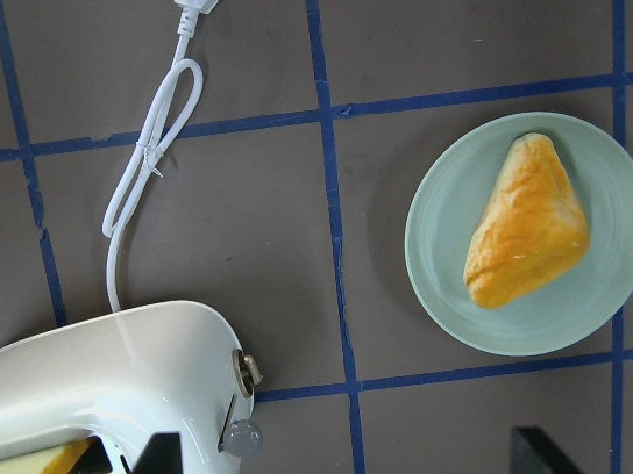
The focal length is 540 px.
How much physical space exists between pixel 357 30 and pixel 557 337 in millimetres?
306

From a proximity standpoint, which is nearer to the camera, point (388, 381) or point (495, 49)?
point (495, 49)

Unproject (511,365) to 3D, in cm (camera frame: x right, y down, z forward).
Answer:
(17.4, 11.5, 48.3)

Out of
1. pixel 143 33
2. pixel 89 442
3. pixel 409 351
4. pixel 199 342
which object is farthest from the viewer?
pixel 409 351

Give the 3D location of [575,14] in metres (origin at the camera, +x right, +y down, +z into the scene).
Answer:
(0.204, -0.176, 0.428)

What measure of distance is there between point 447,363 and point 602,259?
158 mm

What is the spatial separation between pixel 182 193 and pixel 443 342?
0.261 metres

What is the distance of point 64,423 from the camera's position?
0.306m

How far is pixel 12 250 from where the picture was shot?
1.472 ft

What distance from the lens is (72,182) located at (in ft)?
1.443

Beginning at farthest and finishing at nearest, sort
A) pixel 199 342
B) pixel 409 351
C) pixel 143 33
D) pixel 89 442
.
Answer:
pixel 409 351 > pixel 143 33 > pixel 199 342 > pixel 89 442

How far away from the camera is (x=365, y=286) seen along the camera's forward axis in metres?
0.465

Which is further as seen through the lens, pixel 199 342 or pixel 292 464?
pixel 292 464

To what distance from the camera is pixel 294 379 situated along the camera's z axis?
47.9cm

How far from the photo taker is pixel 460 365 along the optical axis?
0.481m

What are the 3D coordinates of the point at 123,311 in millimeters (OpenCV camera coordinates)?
(-161, 63, 446)

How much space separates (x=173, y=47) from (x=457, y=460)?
0.439 meters

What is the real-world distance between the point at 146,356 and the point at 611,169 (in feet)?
1.262

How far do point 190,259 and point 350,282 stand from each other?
139 mm

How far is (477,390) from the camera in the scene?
486mm

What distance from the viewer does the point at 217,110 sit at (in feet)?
1.419

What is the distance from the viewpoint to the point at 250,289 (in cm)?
46.2

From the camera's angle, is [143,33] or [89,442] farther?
[143,33]
